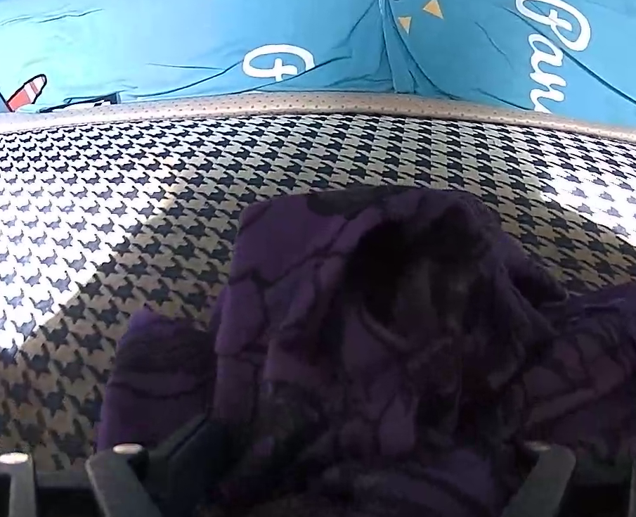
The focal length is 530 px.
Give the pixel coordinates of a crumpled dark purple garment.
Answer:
(388, 325)

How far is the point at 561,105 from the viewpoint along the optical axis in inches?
19.69

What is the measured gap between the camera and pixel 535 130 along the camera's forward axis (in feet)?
1.553

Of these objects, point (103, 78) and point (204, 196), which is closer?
point (204, 196)

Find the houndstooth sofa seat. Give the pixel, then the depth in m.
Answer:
(2, 276), 0.322 m

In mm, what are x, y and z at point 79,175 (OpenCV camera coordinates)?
(-213, -78, 434)

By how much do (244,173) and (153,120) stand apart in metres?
0.185

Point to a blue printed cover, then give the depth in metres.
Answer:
(248, 29), 0.525 metres

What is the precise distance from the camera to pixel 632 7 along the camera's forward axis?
451 mm

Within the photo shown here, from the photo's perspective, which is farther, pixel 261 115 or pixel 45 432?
pixel 261 115

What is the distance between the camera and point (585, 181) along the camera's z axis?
0.391 metres

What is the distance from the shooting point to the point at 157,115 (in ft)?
1.743

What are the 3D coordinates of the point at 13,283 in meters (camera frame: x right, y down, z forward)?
(-0.208, 0.013, 0.314)

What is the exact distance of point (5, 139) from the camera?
52.5cm

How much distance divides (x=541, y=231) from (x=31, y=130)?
54.6 centimetres

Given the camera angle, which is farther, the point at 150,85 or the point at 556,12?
the point at 150,85

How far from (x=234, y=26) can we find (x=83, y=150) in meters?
0.207

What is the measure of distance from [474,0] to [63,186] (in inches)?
17.19

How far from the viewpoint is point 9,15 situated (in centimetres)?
54.8

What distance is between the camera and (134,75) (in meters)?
0.557
